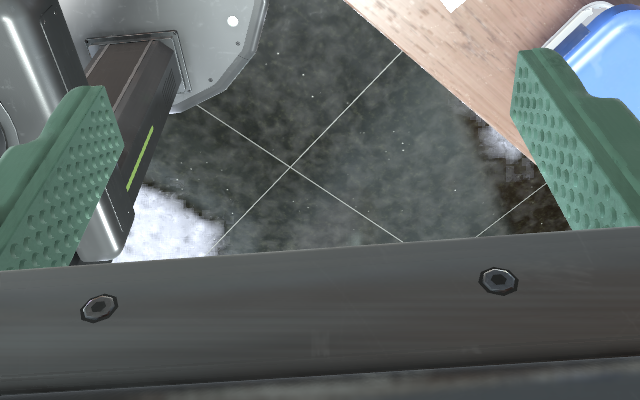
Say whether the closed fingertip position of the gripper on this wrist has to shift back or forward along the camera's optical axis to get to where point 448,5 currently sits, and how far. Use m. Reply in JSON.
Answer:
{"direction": "forward", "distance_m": 0.381}

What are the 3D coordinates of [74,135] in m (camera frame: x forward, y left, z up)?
(0.137, 0.058, 0.015)

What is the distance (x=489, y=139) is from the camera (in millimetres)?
1572

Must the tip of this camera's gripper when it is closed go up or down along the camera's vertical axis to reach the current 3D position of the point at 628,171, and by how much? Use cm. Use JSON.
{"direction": "down", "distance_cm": 2.3}

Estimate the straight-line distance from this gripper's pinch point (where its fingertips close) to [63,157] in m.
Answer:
0.07

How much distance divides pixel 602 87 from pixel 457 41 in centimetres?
13.9

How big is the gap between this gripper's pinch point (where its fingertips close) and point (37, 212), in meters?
0.08

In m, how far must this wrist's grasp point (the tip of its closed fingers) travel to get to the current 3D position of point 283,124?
1.39

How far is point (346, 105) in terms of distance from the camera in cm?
150.2

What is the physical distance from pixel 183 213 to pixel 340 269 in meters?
1.68

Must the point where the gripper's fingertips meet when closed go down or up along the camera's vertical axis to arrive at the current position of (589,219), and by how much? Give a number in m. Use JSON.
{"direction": "down", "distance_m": 0.032}

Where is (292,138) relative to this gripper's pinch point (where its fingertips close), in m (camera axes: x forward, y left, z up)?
(1.398, 0.072, 0.138)

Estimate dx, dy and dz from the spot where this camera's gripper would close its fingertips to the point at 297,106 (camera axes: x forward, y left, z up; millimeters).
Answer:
(1339, 56, 215)

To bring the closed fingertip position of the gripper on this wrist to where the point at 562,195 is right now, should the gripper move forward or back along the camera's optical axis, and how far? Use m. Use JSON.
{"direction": "back", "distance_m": 0.034}

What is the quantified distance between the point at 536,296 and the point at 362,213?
165.6 centimetres

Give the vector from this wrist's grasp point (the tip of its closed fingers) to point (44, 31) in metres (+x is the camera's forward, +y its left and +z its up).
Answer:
(0.350, 0.241, 0.121)

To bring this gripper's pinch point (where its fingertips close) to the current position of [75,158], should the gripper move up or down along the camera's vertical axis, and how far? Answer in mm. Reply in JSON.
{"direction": "down", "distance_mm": 18}

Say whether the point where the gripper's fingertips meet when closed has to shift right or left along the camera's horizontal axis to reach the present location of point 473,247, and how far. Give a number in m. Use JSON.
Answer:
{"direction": "right", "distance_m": 0.023}

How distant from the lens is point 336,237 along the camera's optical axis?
1777mm

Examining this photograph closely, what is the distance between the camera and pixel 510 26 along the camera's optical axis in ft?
1.83
